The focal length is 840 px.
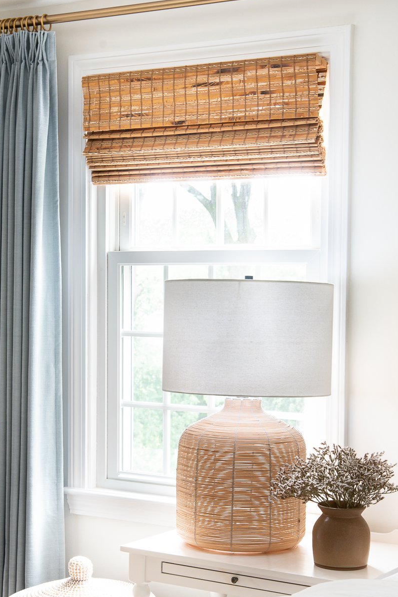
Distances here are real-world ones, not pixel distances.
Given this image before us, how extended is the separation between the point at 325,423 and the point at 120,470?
2.79ft

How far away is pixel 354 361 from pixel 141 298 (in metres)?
0.87

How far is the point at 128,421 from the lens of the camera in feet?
10.3

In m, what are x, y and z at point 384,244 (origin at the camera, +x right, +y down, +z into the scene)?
(0.58, -0.17, 2.65)

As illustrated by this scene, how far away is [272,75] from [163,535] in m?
1.51

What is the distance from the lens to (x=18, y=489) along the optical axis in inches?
119

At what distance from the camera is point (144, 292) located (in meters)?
3.13

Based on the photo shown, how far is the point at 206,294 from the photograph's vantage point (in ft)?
7.71

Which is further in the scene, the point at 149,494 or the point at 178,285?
the point at 149,494

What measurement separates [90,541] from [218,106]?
1.65 meters

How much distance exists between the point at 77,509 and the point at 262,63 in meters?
1.73

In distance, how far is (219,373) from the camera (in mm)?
2332

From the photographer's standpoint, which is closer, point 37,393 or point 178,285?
point 178,285

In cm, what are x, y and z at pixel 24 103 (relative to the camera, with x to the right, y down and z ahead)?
(-64, -71, 313)

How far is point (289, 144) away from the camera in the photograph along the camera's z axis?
2.75m

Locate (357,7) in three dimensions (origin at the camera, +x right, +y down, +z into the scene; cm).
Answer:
(50, -91, 271)

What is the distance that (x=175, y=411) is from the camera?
307cm

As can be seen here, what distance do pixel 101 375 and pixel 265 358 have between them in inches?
39.4

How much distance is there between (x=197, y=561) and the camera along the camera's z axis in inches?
91.0

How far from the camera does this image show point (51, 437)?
306 centimetres
